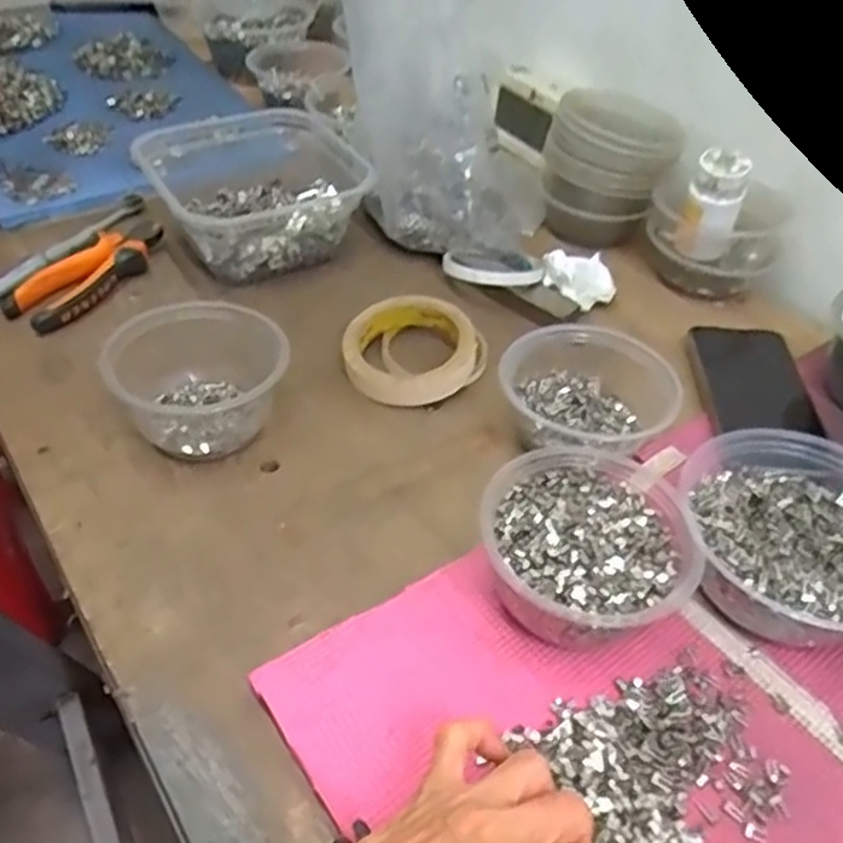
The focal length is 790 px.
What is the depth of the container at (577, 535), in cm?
44.1
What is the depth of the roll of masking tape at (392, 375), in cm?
59.8
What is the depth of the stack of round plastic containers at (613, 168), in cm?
72.1
